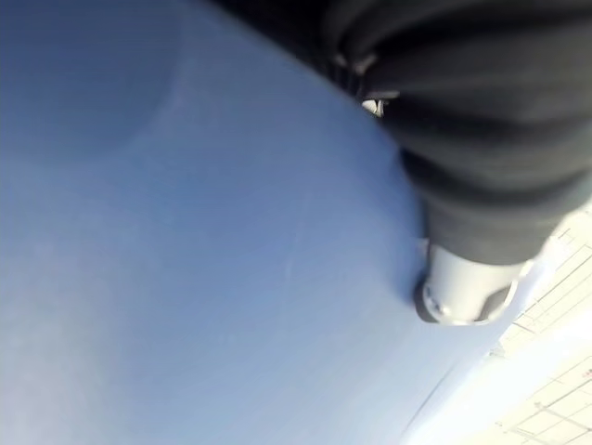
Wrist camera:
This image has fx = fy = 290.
**which of the surface at (497, 284) and the surface at (580, 128) does the camera see from farther away**
Of the surface at (497, 284) and the surface at (580, 128), the more distant from the viewpoint is the surface at (497, 284).

**Give me the range from the camera to the surface at (76, 386).**
From the lens, the surface at (76, 386) is about 71 mm away.

**Estimate the camera's range to the surface at (188, 410).**
The surface at (188, 410) is at a depth of 88 mm.

**Tell me how far it is between the surface at (76, 386) and the surface at (508, 190).**
The actual distance between the surface at (76, 386) and the surface at (508, 190) is close to 116 mm.

**Give me the range from the camera to the surface at (255, 423).**
Looking through the camera, the surface at (255, 423) is about 106 mm away.

